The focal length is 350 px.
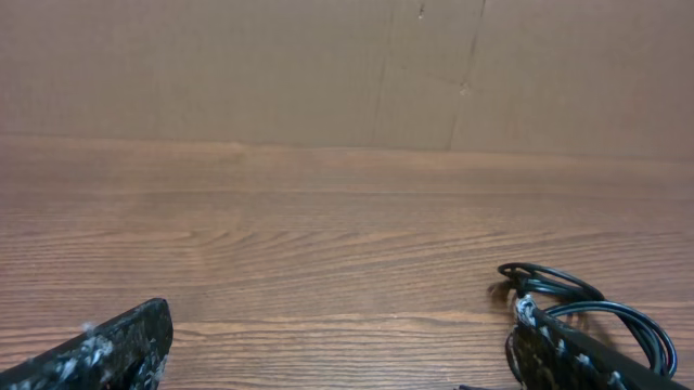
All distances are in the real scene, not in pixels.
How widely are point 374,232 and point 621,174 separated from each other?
0.52 metres

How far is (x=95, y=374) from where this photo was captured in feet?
0.22

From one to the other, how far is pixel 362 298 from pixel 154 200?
0.928 feet

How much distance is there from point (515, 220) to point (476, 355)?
0.24m

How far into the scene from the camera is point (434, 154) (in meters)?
0.63

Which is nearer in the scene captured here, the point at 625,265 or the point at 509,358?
the point at 509,358

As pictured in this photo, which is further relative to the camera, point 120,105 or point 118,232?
point 120,105

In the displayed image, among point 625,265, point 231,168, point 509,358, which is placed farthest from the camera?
point 231,168

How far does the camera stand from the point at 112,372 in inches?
2.86

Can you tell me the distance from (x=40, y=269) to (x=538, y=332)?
1.320 ft

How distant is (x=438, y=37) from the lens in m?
0.56

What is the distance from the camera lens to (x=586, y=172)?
0.63m

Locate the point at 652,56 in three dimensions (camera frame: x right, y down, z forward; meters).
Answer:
(0.546, -0.250, 0.627)

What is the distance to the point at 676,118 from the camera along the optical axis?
70.1 cm

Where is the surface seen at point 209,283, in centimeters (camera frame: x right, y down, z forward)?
(-12.7, 8.1, 32.3)

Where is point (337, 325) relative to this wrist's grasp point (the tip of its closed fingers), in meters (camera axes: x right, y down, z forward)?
(-0.008, 0.075, 0.201)

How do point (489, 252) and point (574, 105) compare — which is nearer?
point (489, 252)

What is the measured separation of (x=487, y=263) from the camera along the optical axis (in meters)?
0.38

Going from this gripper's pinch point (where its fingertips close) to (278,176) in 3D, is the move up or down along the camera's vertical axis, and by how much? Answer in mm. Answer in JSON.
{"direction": "up", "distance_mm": 62}

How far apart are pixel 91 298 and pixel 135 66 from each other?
375 millimetres

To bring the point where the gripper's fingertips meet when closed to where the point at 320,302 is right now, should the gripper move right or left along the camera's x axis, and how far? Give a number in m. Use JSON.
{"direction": "left", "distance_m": 0.024}

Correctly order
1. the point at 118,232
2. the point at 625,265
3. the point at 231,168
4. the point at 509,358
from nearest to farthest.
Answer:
the point at 509,358
the point at 118,232
the point at 625,265
the point at 231,168

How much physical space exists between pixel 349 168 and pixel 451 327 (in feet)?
1.00

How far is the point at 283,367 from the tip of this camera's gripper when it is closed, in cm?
19.5

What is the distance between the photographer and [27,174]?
450mm

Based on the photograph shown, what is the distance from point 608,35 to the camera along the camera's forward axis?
23.46 inches

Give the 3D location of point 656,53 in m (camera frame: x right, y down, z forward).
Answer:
(0.551, -0.254, 0.624)
